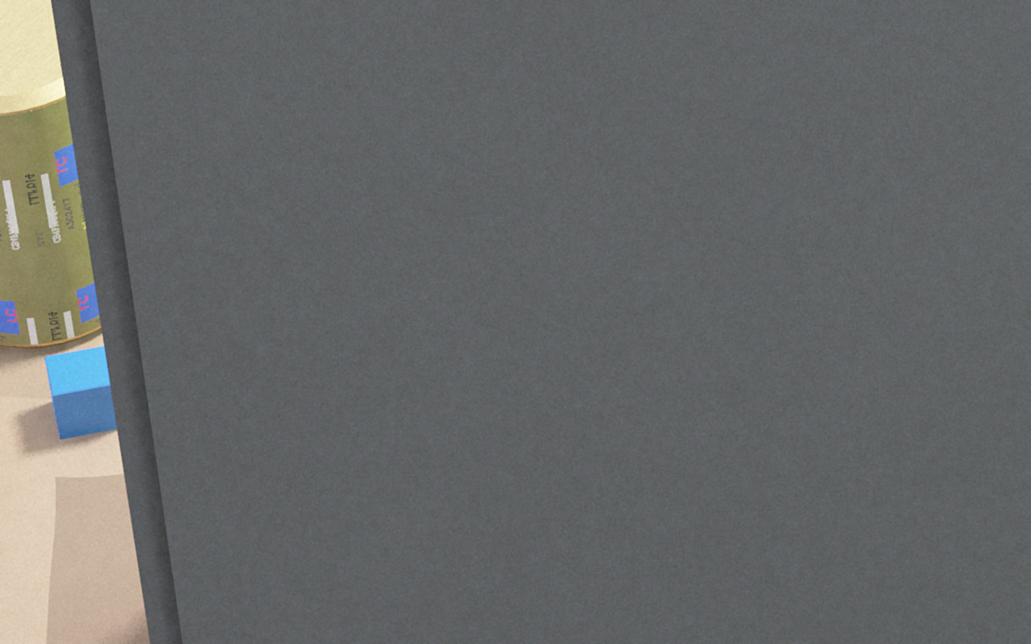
Q1. What distance is the block seen at (x=80, y=392) from the camera at? Use metres.
A1. 0.988

Q2. Give me the depth of pixel (x=668, y=424). Use metres.
A2. 0.441

Q3. Work out how far pixel (x=76, y=275) is from the camera's viewpoint. Use metres.
A3. 1.018

Q4. Range to pixel (x=573, y=526)? Use metres.
A4. 0.452

Q5. What's the as-the-crow-flies distance from the block seen at (x=80, y=392) to pixel (x=76, y=275)? Use metres.
A5. 0.050

Q6. What distance is pixel (x=533, y=0) from the camera at? Use metres.
A6. 0.387

Q7. What depth would a depth sensor at the camera report for pixel (x=529, y=617)? Use metres.
A7. 0.463

